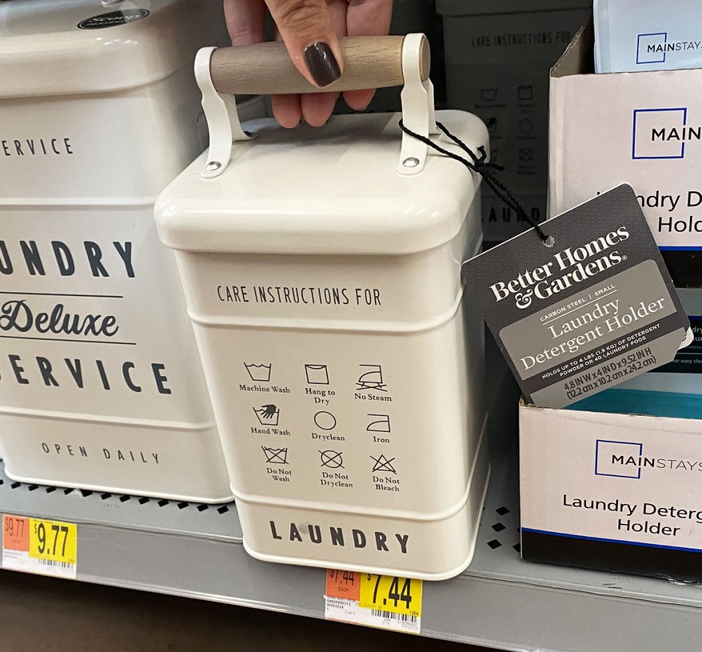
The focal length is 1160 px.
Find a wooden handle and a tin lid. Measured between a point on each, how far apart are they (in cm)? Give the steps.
Wooden handle: at (288, 79), depth ~ 48.2 cm
Tin lid: at (323, 192), depth ~ 45.9 cm
Offset across the image ~ 5.2 cm
Depth offset = 48.2 - 45.9 = 2.3 cm
Straight-line distance = sqrt(offset across the image**2 + depth offset**2) = sqrt(5.2**2 + 2.3**2) = 5.7 cm
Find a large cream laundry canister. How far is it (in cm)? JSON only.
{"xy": [341, 326], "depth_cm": 47.4}
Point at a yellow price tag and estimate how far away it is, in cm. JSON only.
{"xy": [391, 594], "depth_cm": 54.3}
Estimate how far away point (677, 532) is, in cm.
50.2
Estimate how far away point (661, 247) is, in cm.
46.6
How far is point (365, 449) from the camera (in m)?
0.504
